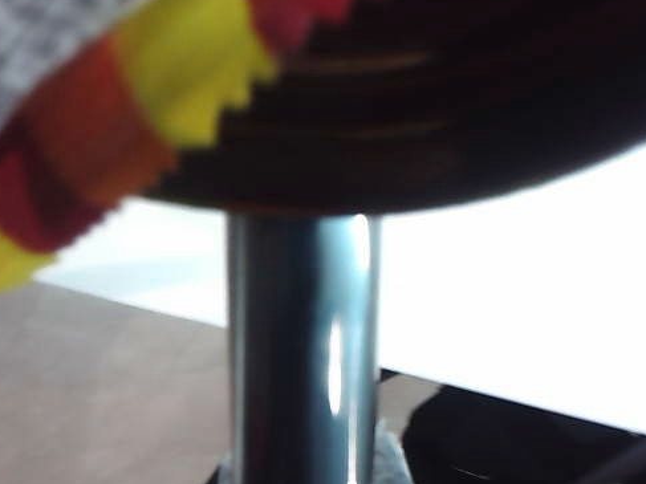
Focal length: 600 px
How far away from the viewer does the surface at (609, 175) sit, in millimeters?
Close to 194 millimeters.
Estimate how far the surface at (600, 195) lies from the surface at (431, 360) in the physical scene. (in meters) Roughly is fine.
Roughly 0.09 meters.
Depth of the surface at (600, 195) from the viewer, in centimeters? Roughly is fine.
Roughly 20 centimeters.
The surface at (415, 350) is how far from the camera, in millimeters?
227 millimeters.
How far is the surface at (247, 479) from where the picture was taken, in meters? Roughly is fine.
Roughly 0.08 meters from the viewpoint.
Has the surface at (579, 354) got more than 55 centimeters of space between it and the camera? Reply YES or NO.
NO
